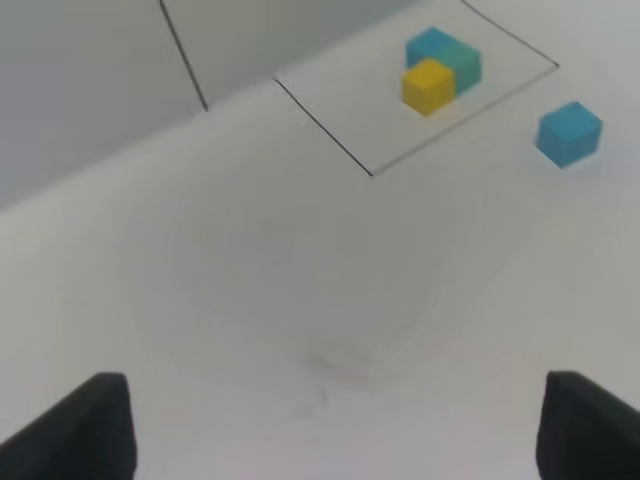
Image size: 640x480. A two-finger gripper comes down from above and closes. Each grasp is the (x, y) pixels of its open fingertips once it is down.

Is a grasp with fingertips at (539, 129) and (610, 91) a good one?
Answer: No

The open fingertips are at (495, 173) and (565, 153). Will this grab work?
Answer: No

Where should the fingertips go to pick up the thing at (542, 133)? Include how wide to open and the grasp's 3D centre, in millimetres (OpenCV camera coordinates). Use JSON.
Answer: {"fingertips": [[532, 161], [604, 120]], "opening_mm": 84, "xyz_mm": [242, -93, 594]}

